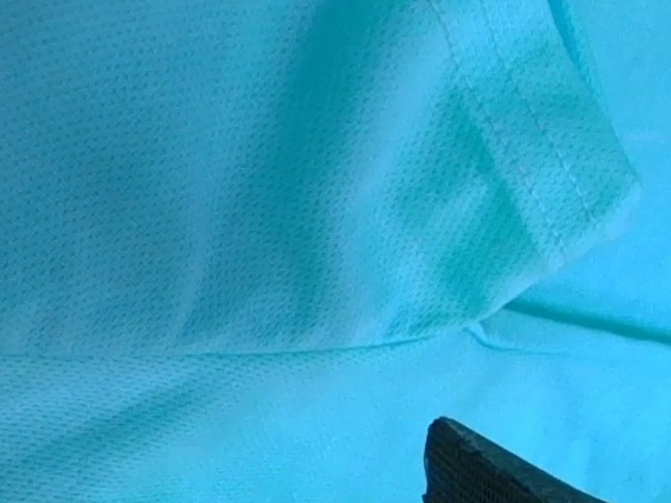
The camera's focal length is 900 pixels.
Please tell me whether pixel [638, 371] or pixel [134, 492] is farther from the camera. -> pixel [638, 371]
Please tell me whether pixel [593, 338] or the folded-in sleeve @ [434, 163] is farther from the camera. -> pixel [593, 338]
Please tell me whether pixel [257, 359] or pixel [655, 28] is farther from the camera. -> pixel [655, 28]
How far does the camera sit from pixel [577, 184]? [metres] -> 0.201
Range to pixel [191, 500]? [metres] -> 0.193
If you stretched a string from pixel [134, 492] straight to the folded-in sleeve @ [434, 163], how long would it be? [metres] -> 0.089
